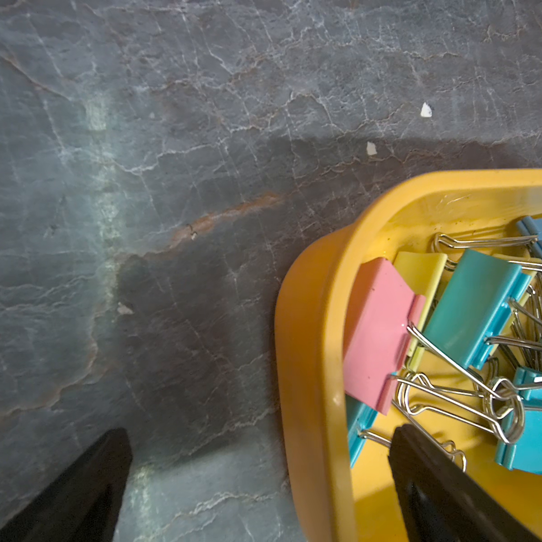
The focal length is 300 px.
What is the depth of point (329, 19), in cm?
16.0
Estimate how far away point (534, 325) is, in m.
0.193
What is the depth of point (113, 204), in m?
0.124
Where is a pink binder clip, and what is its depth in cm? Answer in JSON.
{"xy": [385, 303], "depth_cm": 12.5}
